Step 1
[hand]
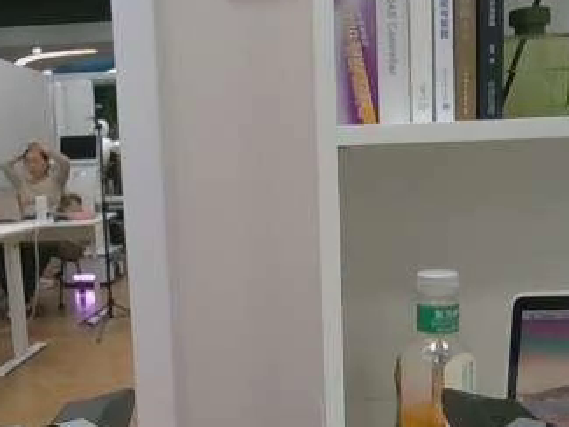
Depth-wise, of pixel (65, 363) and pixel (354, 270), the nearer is pixel (354, 270).
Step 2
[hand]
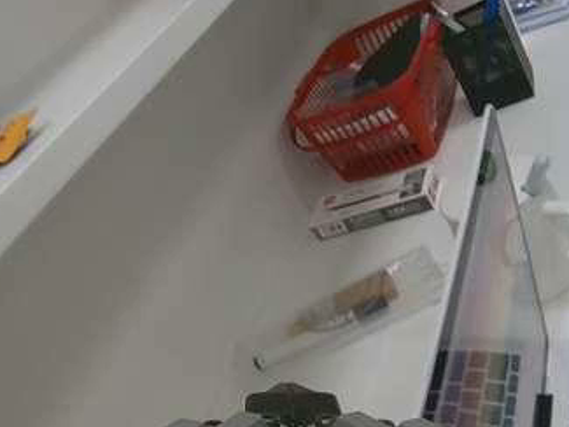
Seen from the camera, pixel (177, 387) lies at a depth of 0.65 m.
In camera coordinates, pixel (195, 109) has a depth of 0.75 m.
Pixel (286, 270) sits 0.81 m from the camera.
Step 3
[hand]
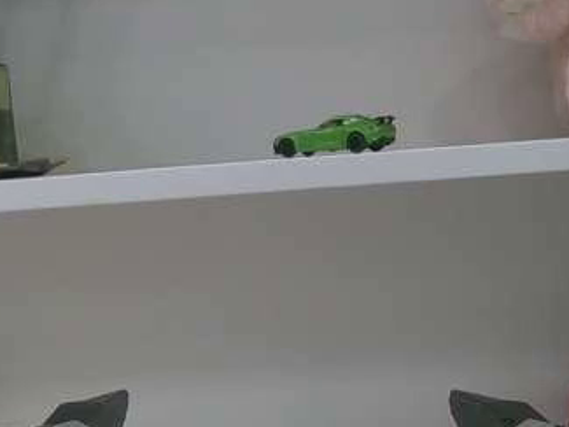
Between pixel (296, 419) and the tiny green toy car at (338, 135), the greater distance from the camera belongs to pixel (296, 419).
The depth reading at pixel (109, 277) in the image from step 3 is 0.64 m.
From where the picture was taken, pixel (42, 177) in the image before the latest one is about 0.29 m away.
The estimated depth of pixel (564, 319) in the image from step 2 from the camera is 0.54 m.
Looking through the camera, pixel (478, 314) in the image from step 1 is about 0.88 m away.
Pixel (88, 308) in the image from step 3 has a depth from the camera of 0.64 m.
